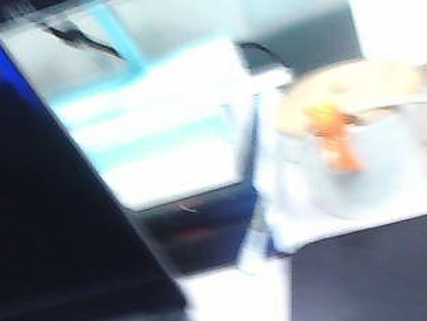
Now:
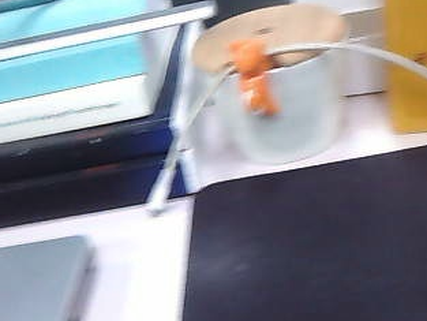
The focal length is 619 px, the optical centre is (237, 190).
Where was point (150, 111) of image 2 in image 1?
[236, 176]
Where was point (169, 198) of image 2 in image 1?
[260, 258]
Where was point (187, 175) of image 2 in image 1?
[276, 235]
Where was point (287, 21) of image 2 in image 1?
[363, 80]
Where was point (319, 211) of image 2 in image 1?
[414, 265]
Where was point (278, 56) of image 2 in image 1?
[359, 116]
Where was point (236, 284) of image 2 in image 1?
out of view
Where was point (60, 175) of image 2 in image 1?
[155, 244]
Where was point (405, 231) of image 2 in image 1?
out of view
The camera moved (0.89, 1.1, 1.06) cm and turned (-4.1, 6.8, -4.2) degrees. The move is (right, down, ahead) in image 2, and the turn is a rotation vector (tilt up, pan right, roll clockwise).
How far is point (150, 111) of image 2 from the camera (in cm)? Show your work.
Match in image 1: (236, 176)
Lens distortion: small
Without the rotation = (236, 176) rotated by (4.1, -6.8, 4.2) degrees = (165, 129)
Parallax in y = 129 - 111 = 18 px
Pixels from centre = 129 - 190 = -61 px
Depth = (focal length * move down - pixels from centre * move ahead) / parallax = (619 * 1.1 - (-61) * 1.06) / 18 = (680.9 - (-64.66)) / 18 = 745.56 / 18 = 41.4 cm
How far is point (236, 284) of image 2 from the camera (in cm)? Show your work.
Match in image 1: out of view, so can't triangulate
Depth ≈ 32.8 cm
